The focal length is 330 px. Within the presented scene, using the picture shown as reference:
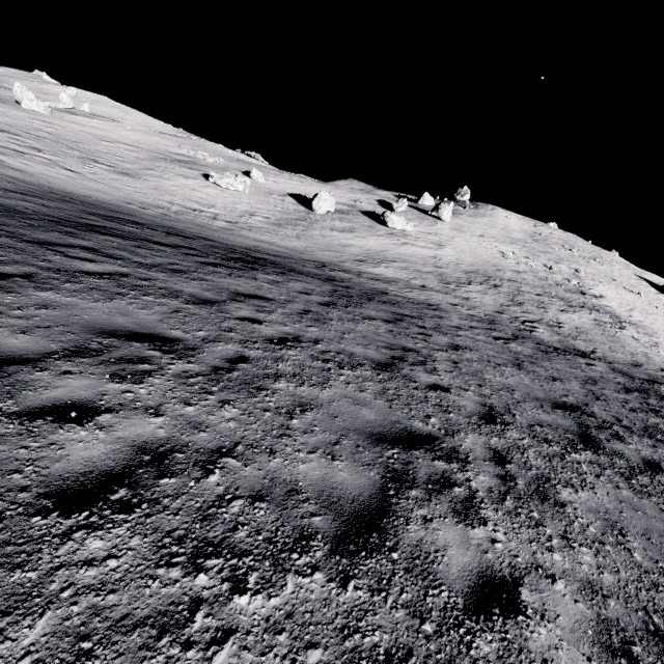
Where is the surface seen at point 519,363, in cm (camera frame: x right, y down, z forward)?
(595, 101, 1055)

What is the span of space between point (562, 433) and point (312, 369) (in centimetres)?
498

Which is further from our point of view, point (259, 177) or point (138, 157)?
point (259, 177)

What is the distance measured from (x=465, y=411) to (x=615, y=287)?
48.3m

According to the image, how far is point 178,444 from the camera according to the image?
320 cm

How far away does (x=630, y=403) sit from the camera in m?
9.96

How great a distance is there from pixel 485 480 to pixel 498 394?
12.1 feet

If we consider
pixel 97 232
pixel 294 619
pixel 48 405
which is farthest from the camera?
pixel 97 232

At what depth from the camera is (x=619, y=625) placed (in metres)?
2.81

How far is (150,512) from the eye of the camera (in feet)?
8.19

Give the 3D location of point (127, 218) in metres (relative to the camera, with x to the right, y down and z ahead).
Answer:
(-9.04, -5.01, 14.65)

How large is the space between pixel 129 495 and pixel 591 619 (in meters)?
3.92

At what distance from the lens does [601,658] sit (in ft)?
8.20

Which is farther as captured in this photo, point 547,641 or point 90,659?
point 547,641

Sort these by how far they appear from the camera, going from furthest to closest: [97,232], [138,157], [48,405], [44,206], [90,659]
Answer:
[138,157], [44,206], [97,232], [48,405], [90,659]

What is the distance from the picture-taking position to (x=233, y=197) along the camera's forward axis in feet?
98.5

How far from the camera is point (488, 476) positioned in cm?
426

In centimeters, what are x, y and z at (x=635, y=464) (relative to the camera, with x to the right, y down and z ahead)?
(552, 241, 604)

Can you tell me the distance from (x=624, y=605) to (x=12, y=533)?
491cm

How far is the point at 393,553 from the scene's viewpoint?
279cm

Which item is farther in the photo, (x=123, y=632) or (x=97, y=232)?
(x=97, y=232)

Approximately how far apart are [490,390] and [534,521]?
4.00 metres

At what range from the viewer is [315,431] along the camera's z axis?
4070 millimetres
